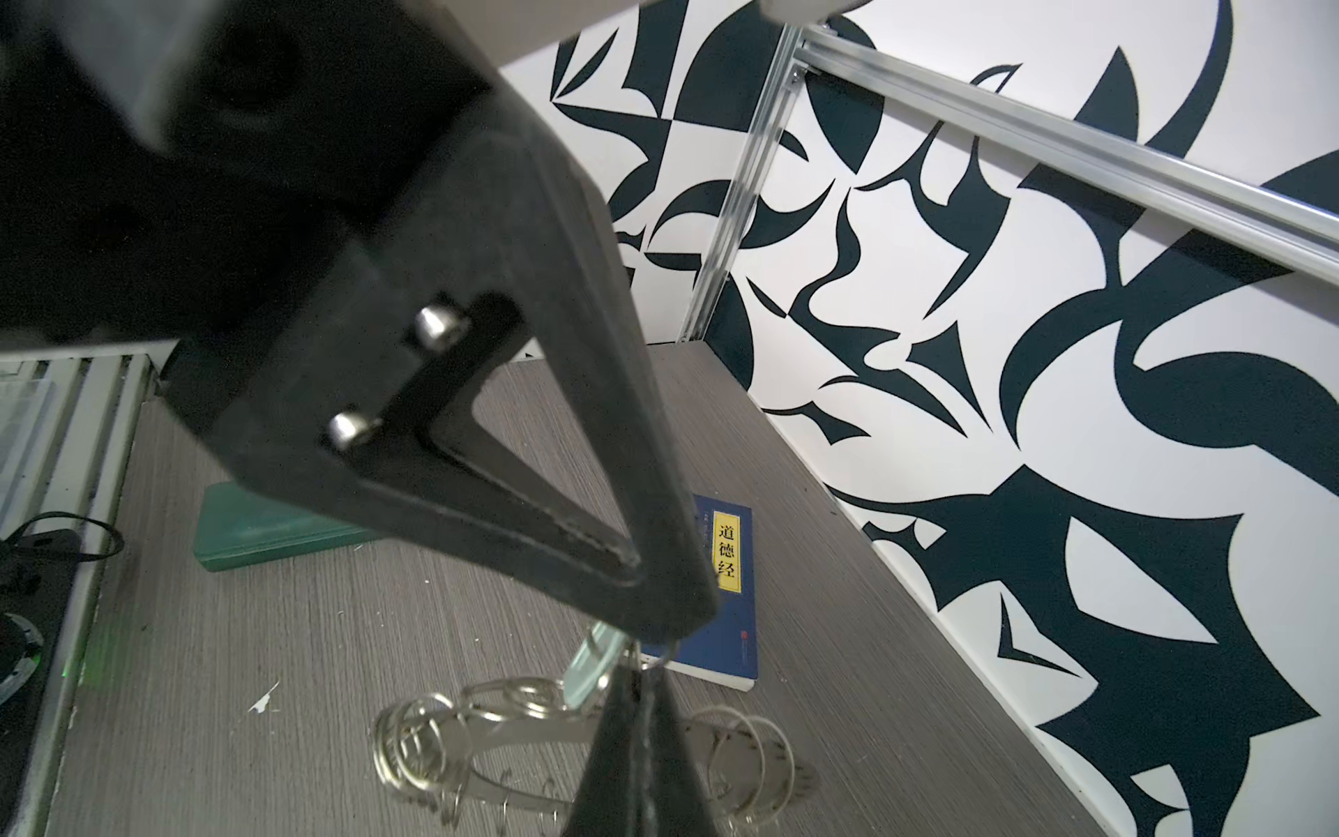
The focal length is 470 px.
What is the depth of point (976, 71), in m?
0.450
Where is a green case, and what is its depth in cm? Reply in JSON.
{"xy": [230, 547], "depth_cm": 37.5}
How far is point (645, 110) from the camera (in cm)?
57.9
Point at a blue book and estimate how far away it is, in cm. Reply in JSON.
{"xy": [718, 655], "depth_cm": 41.7}
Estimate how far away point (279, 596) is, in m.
0.379
